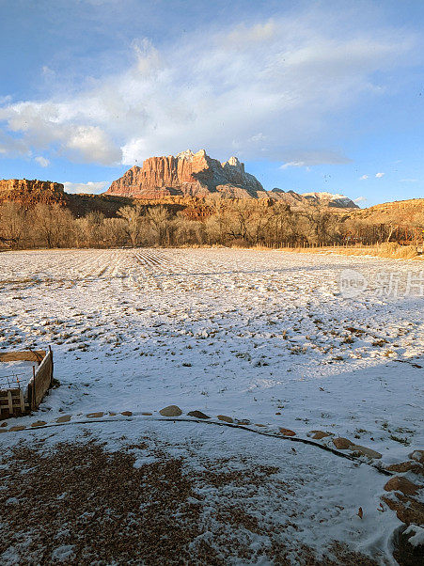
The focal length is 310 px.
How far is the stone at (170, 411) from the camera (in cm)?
515.2
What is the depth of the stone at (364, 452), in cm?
399.4
